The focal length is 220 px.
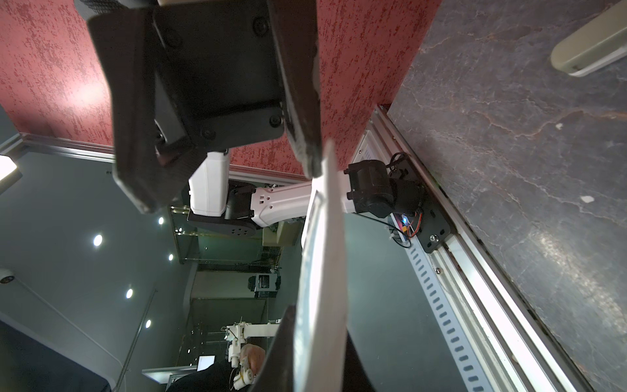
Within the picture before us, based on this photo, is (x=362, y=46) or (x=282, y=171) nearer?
(x=362, y=46)

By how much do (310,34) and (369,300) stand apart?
0.594m

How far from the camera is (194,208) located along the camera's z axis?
38.2 cm

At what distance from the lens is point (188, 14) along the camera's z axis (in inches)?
3.74

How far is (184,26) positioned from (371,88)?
1.949 feet

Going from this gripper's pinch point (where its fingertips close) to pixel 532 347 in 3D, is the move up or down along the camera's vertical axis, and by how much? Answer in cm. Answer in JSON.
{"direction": "down", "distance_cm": 11.4}

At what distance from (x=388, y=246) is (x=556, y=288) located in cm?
29.1

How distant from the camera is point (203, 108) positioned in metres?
0.124

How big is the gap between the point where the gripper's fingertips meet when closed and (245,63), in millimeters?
119

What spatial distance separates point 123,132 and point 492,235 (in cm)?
39.3

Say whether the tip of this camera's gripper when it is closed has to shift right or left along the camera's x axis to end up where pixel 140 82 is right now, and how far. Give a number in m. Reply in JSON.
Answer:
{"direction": "left", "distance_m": 0.057}

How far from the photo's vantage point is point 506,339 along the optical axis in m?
0.271

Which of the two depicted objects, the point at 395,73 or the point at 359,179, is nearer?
the point at 359,179

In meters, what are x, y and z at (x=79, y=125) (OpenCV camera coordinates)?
(-0.621, -0.165, 0.591)

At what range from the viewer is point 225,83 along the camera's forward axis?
0.118m

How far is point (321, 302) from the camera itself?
2.41 inches

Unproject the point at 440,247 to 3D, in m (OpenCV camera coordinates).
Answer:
(0.225, 0.089, 0.378)

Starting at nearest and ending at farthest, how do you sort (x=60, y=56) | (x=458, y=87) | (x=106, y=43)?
1. (x=106, y=43)
2. (x=458, y=87)
3. (x=60, y=56)

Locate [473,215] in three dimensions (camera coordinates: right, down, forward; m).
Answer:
(0.246, 0.033, 0.330)

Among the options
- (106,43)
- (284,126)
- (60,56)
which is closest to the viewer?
(106,43)

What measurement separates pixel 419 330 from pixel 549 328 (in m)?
0.199

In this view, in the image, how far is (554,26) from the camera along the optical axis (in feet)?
0.858

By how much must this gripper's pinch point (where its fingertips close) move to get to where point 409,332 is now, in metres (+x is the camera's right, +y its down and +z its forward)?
(0.191, 0.202, 0.328)

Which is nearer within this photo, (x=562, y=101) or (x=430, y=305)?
(x=562, y=101)

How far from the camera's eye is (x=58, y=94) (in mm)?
536

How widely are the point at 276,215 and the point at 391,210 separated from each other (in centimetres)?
20.6

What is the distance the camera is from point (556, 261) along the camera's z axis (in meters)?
0.237
